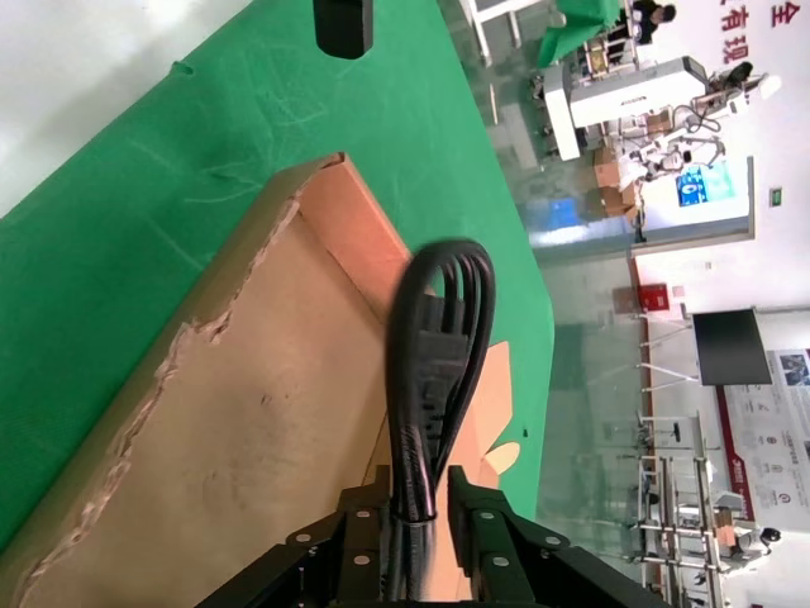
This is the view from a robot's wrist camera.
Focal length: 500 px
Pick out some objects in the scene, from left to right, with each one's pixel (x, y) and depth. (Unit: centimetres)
cardboard box: [243, 426]; 26.0 cm
black plastic part: [343, 28]; 21.8 cm
cardboard box: [605, 164]; 498.3 cm
cardboard box: [615, 203]; 523.3 cm
cardboard box: [662, 123]; 462.8 cm
metal frame rack: [668, 533]; 412.9 cm
white machine: [682, 80]; 359.9 cm
black monitor: [730, 348]; 491.4 cm
poster board: [766, 430]; 461.8 cm
green exit sign: [775, 194]; 467.1 cm

